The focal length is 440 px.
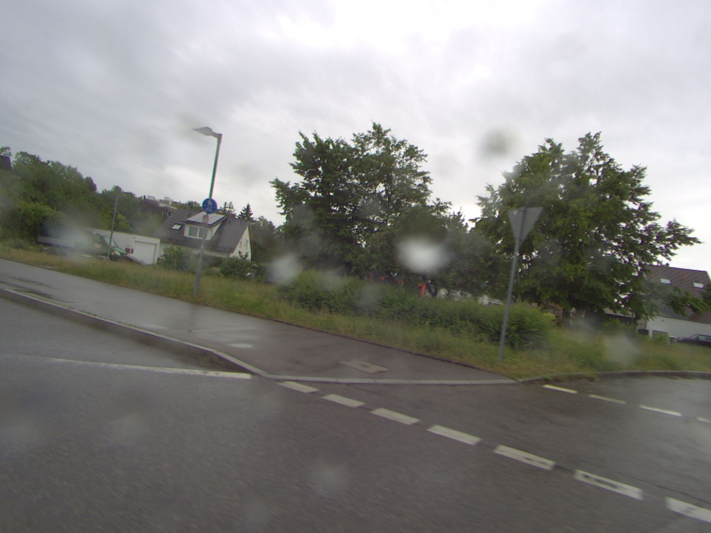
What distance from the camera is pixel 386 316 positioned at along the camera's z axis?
1075cm

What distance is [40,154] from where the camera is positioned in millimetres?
61006

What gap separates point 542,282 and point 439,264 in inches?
358

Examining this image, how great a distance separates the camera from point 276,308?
10.9m

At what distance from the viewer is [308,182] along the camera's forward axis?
838 inches

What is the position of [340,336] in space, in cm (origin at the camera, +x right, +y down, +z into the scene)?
(-29, 138, 891)

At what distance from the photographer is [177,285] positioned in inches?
507

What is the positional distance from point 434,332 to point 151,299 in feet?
22.2

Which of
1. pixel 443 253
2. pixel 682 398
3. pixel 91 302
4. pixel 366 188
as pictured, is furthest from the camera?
pixel 366 188

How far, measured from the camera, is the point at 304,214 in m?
23.0

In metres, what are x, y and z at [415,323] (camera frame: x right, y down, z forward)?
(1.41, 1.28, 10.10)

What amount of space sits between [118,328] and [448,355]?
18.7 ft

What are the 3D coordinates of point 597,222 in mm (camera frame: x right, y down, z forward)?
(10387, -1816, 18158)

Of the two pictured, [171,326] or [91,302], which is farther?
[91,302]

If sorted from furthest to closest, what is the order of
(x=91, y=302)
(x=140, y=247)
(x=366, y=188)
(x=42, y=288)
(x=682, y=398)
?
(x=140, y=247) > (x=366, y=188) > (x=42, y=288) > (x=91, y=302) > (x=682, y=398)

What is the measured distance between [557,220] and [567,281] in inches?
140

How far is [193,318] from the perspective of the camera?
8.69 metres

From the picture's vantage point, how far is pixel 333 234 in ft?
63.0

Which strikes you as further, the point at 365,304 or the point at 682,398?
the point at 365,304

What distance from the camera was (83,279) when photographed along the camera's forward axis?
1298cm

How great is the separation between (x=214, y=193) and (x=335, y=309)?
15.9ft

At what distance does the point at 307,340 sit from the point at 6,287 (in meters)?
6.86
